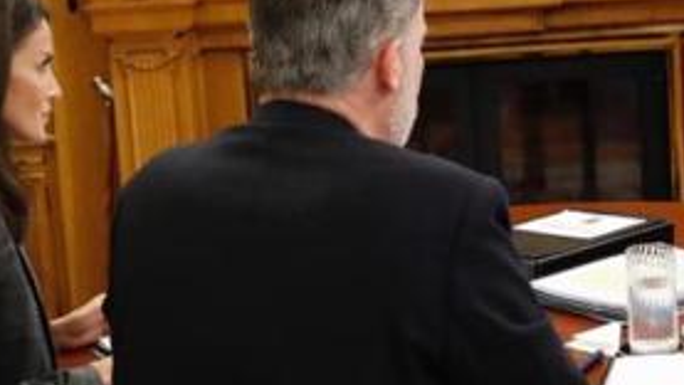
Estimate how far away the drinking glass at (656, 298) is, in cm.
200.2
